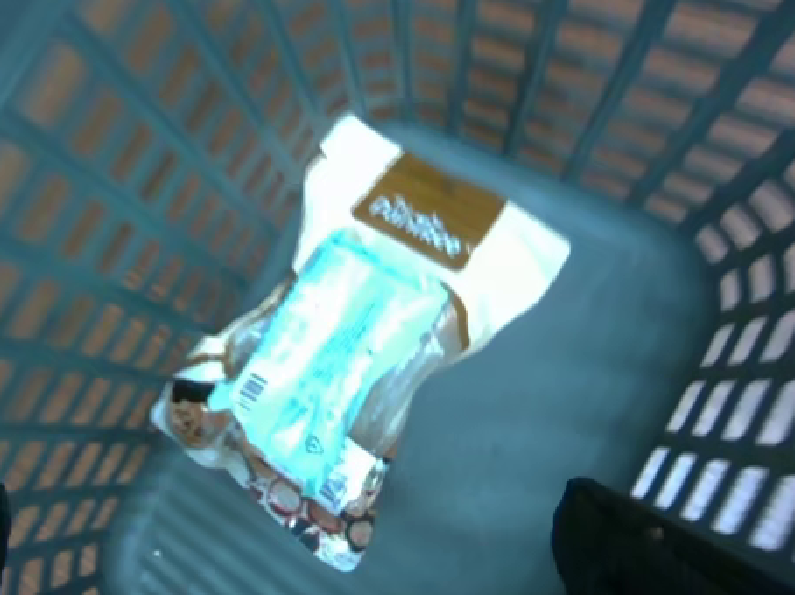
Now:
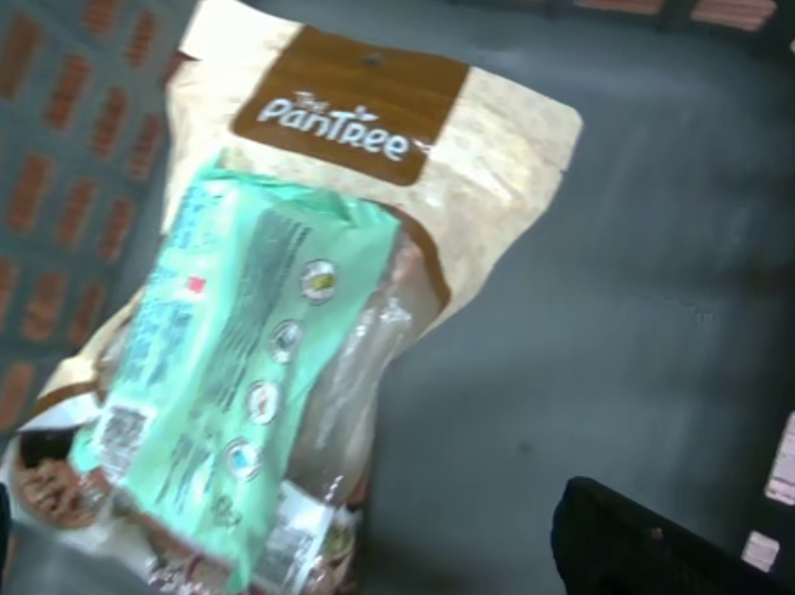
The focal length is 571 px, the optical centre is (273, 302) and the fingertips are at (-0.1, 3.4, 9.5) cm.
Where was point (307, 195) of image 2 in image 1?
[394, 266]
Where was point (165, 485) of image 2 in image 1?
[276, 425]
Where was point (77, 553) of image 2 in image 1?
[194, 465]
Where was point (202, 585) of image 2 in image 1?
[277, 497]
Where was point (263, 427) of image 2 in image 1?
[348, 400]
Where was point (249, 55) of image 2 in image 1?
[367, 164]
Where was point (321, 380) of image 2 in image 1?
[381, 380]
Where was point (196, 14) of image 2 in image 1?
[335, 126]
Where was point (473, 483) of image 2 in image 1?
[460, 464]
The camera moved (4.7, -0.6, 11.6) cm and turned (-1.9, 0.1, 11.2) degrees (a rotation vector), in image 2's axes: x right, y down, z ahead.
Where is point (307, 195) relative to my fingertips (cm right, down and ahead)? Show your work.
In image 1: (394, 266)
Lens distortion: small
Corrected for the turn = (394, 266) rotated by (1.9, -0.1, -11.2) degrees = (382, 224)
Shift in x = 382 - 307 = 75 px
Pixels from centre = 382 - 273 = 109 px
Depth = (focal length * move right - pixels from centre * move ahead) / shift = (571 * 4.7 - 109 * 11.6) / 75 = (2683.7 - 1264.4) / 75 = 1419.3 / 75 = 18.9 cm
Right of the camera = (x - centre x) * depth / focal length = (307 - 273) * 18.9 / 571 = 1.1 cm
Down from the camera = (y - centre y) * depth / focal length = (195 - 302) * 18.9 / 571 = -3.5 cm
From the fingertips = (right, down, depth) - fingertips = (1.1, -3.5, 18.9) - (-0.1, 3.4, 9.5) = (1.2, -6.9, 9.4) cm
Is that point where the fingertips would close? no
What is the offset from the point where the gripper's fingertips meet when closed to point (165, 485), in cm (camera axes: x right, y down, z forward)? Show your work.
In image 1: (276, 425)
Lens distortion: small
Corrected for the turn = (276, 425) rotated by (1.9, -0.1, -11.2) degrees = (297, 403)
Shift in x = 297 - 165 = 132 px
Pixels from centre = 297 - 273 = 24 px
Depth = (focal length * move right - pixels from centre * move ahead) / shift = (571 * 4.7 - 24 * 11.6) / 132 = (2683.7 - 278.4) / 132 = 2405.3 / 132 = 18.2 cm
Right of the camera = (x - centre x) * depth / focal length = (165 - 273) * 18.2 / 571 = -3.4 cm
Down from the camera = (y - centre y) * depth / focal length = (485 - 302) * 18.2 / 571 = 5.8 cm
From the fingertips = (right, down, depth) - fingertips = (-3.4, 5.8, 18.2) - (-0.1, 3.4, 9.5) = (-3.3, 2.4, 8.7) cm
Is that point where the fingertips would close? no
